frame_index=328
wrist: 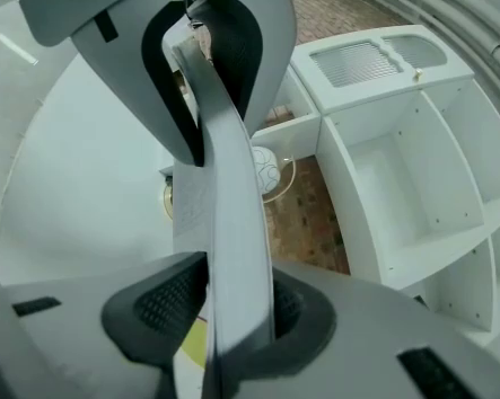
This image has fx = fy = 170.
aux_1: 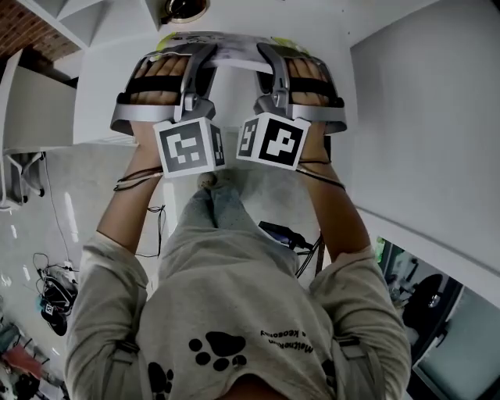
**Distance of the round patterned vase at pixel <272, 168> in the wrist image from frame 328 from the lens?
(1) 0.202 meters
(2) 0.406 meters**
2

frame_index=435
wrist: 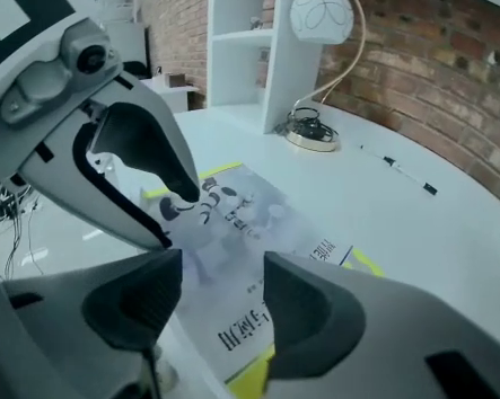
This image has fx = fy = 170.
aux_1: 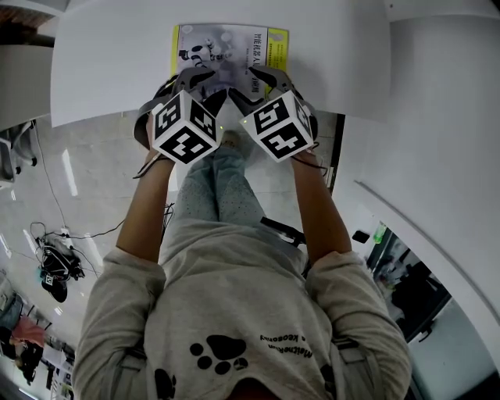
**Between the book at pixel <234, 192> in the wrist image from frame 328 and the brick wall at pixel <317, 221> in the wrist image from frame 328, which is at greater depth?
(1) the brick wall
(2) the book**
1

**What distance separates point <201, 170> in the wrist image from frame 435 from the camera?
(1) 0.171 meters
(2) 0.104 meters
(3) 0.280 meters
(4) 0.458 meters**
3

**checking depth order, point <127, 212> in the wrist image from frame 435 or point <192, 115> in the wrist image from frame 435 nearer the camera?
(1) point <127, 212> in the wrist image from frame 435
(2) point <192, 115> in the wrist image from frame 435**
1

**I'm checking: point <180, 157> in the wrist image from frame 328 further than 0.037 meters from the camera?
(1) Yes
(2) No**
1

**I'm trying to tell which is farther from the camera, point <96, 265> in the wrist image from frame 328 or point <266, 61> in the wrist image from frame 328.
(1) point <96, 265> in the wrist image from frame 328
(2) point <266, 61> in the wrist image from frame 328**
1

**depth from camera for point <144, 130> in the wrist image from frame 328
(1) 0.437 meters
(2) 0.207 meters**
1

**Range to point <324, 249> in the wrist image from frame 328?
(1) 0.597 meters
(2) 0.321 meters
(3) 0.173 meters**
1

